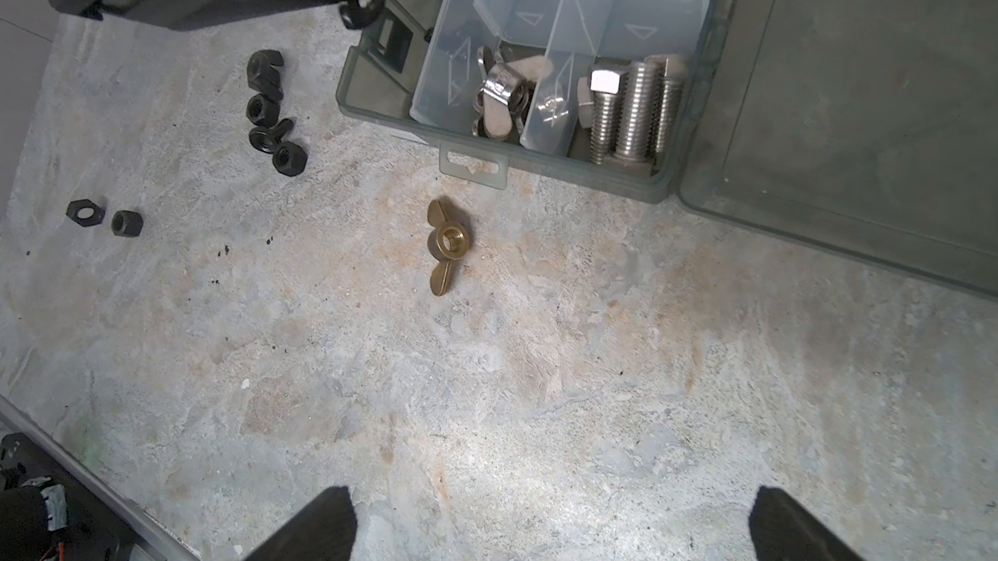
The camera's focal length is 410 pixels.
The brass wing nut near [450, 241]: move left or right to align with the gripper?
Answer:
right
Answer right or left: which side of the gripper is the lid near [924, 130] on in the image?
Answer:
right
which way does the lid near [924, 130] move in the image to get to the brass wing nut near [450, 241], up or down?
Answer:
down
